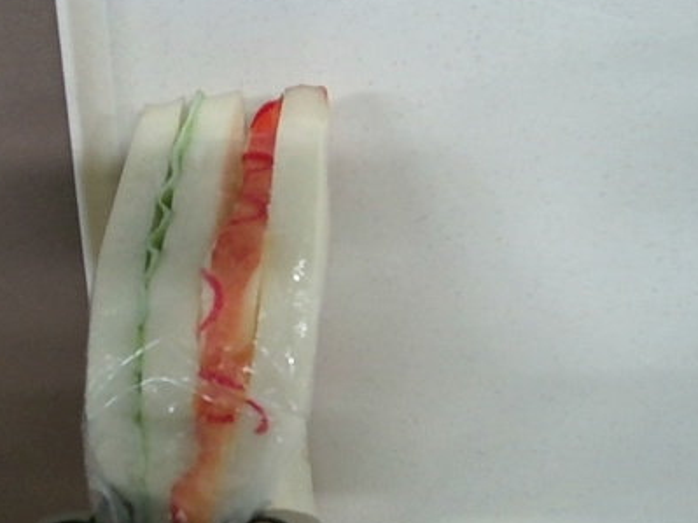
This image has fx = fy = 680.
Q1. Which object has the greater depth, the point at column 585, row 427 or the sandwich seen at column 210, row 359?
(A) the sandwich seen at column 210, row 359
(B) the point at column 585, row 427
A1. B

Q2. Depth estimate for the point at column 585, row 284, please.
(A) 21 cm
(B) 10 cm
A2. A

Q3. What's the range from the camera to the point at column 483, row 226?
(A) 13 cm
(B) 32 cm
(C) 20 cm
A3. C

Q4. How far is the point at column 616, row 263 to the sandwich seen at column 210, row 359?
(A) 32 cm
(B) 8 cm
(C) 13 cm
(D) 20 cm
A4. C

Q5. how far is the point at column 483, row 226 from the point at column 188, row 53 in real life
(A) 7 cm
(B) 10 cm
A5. B

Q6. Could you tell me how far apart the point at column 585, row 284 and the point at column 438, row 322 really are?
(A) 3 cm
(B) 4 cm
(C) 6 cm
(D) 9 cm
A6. B

